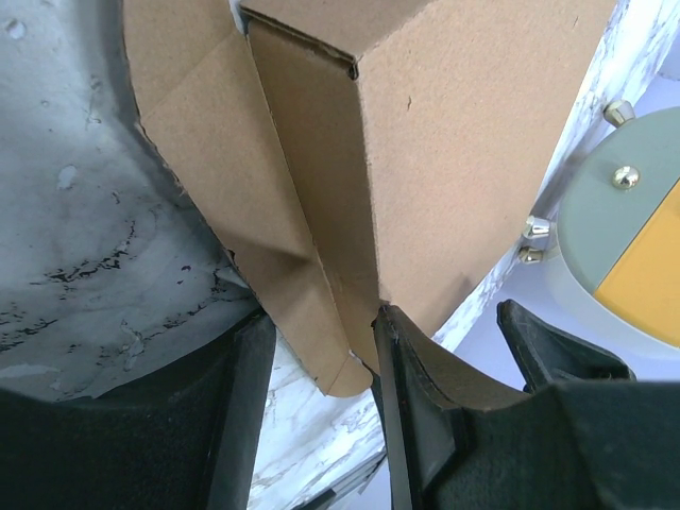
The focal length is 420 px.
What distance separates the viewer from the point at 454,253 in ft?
0.569

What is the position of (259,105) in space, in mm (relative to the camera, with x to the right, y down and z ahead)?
(-18, -33, 87)

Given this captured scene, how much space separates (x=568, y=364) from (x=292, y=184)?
0.182 metres

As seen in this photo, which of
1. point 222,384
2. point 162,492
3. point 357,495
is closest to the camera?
point 162,492

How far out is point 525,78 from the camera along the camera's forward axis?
119 mm

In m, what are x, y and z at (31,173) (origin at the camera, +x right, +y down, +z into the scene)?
(-0.052, -0.014, 0.068)

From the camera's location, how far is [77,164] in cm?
7.3

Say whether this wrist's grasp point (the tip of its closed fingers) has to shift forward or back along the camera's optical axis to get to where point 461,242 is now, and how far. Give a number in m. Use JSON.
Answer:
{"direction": "forward", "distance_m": 0.023}

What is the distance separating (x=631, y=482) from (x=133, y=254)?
9.4 centimetres

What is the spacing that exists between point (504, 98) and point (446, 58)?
0.136 feet

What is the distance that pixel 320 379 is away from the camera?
0.698ft

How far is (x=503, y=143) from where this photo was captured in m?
0.139

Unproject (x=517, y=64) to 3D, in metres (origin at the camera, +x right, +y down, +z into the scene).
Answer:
(0.046, -0.052, 0.110)

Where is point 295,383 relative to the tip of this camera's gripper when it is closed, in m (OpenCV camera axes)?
(-0.017, 0.044, 0.064)

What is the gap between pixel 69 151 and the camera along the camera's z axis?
7.1cm

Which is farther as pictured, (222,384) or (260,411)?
(260,411)

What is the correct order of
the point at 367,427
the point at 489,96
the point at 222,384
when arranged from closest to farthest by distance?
the point at 222,384
the point at 489,96
the point at 367,427

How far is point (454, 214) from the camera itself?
0.468 feet

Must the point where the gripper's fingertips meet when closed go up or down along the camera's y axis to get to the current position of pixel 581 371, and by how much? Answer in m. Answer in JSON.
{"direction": "down", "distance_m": 0.040}

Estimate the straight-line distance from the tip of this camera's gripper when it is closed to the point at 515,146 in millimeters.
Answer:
93

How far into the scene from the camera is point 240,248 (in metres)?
0.110

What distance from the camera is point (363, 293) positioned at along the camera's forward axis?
0.474 ft

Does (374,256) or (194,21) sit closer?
(194,21)

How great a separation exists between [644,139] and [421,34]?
44.4 cm

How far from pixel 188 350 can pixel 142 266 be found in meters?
0.041
